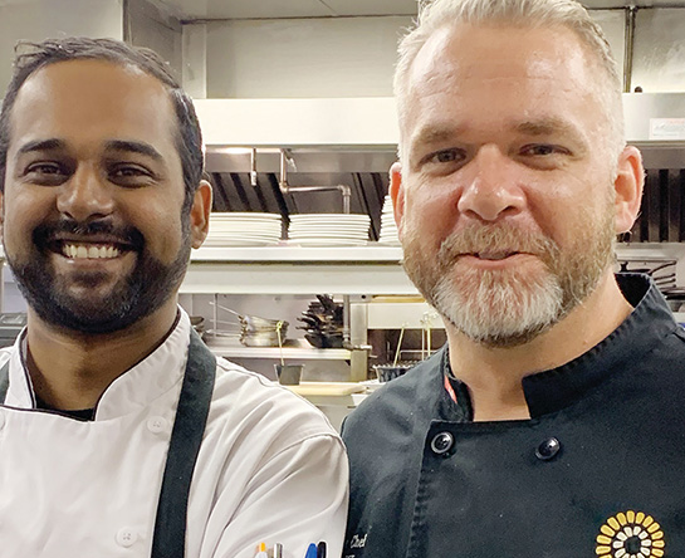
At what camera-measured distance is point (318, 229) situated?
3.48 m

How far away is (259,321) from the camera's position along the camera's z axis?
4602mm

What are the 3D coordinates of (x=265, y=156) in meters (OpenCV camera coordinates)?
(-0.38, -0.60, 4.46)

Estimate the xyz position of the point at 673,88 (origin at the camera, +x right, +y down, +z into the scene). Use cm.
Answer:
(169, -97, 464)

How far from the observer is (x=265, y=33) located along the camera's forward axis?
16.4 ft

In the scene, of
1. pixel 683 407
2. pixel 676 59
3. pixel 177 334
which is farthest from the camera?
pixel 676 59

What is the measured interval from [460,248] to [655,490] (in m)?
0.41

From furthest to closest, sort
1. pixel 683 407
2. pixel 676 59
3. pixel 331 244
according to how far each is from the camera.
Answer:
1. pixel 676 59
2. pixel 331 244
3. pixel 683 407

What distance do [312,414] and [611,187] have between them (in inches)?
22.5

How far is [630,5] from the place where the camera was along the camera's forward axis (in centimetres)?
463

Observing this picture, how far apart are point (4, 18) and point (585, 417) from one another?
13.5ft

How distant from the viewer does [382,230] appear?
348 cm

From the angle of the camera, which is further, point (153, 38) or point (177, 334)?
point (153, 38)

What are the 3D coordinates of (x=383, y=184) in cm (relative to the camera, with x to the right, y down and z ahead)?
(22, -50, 479)

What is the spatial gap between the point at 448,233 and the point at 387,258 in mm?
2067

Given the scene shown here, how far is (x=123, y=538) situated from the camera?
1295mm

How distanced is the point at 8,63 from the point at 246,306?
179 cm

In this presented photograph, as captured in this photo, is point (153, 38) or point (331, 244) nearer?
point (331, 244)

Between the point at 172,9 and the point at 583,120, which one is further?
the point at 172,9

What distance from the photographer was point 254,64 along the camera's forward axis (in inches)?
198

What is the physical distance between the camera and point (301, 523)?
130 cm

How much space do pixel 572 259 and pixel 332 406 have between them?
254 centimetres

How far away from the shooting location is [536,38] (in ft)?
4.29
